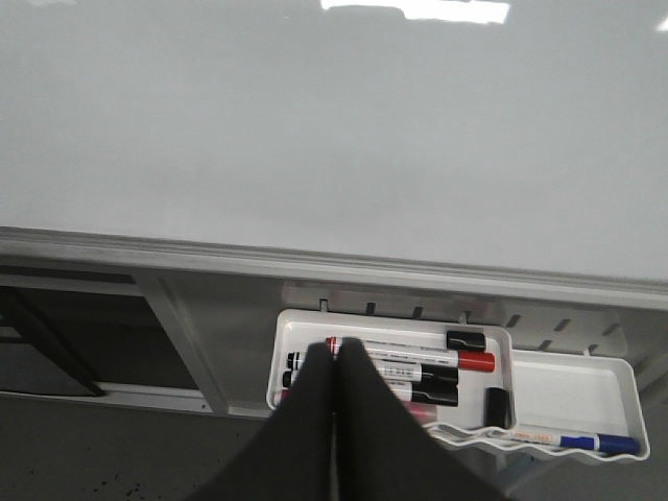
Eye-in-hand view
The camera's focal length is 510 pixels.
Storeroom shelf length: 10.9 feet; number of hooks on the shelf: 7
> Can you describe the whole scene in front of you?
A broad, shiny white surface with a grey edge fills the upper part of the view. Below it are white trays with several markers and black items in them, next to a grey frame and a dark area on the left. The dark shape of my gripper comes up from the bottom and blocks part of the view.
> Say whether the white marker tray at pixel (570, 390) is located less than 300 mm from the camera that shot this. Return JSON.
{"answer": false}
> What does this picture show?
It shows white trays holding markers below the edge of a large, smooth white board-like surface, with a dark gripper in the foreground.
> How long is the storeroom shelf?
The storeroom shelf is 10.9 feet long.
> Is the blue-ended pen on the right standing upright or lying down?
It is lying down.
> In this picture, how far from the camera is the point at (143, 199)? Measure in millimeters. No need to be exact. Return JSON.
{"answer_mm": 304}
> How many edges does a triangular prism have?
A triangular prism has nine edges.
